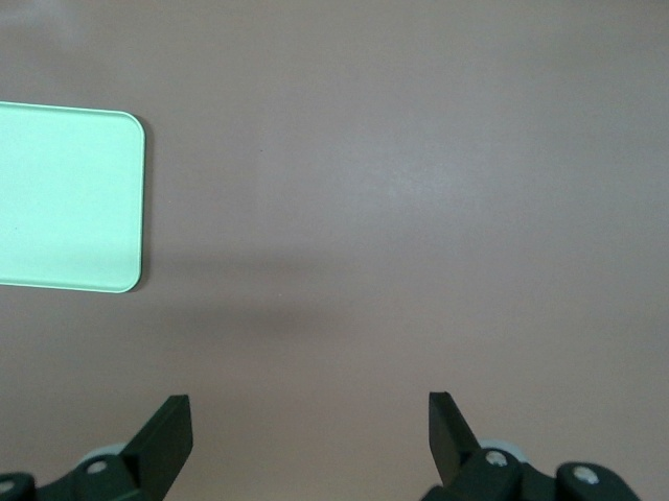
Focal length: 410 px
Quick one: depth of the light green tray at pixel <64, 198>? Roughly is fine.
59 cm
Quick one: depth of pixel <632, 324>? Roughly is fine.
61 cm
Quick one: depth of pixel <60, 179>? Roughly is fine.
59 cm
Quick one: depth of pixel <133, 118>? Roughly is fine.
58 cm
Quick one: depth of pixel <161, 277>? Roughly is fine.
61 cm
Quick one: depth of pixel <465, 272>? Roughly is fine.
61 cm
